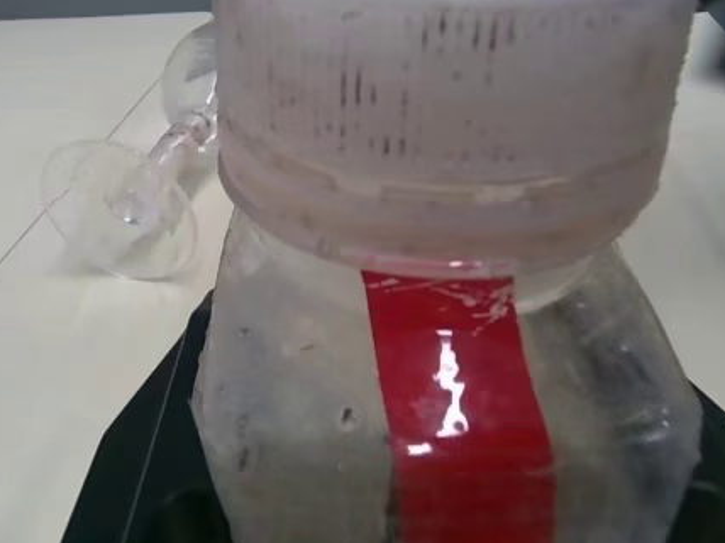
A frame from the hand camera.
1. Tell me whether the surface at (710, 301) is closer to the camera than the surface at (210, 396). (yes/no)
no
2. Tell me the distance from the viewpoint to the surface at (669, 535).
6.4 centimetres
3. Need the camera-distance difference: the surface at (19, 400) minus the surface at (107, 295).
-4.2 centimetres
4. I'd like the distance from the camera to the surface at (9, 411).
23.5 centimetres
